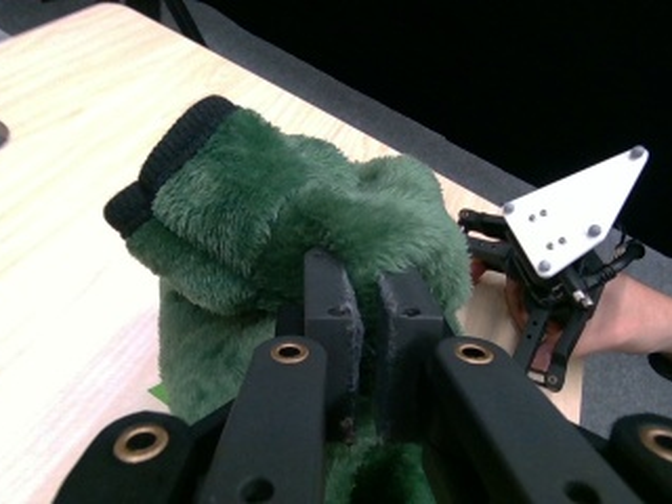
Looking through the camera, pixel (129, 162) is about 14.7 in away.
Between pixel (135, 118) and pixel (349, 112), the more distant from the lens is pixel (349, 112).
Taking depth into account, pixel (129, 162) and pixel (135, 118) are 2.3 in apart.
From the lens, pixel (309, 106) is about 19.4 in away.
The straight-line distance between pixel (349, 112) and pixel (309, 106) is 44.8 in.
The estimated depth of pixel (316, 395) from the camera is 2.4 in.
